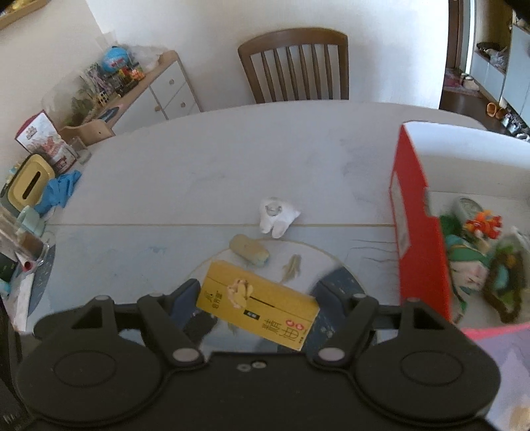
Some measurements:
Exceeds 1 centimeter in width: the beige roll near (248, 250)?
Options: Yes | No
Yes
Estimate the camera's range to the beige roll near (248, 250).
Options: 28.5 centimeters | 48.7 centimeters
28.5 centimeters
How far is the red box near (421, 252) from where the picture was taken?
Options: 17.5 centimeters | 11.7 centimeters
17.5 centimeters
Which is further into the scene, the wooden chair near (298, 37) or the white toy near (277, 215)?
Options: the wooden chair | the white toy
the wooden chair
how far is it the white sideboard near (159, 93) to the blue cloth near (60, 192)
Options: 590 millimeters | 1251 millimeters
590 millimeters
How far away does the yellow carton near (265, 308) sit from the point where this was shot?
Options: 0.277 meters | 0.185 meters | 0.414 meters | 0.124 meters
0.124 meters
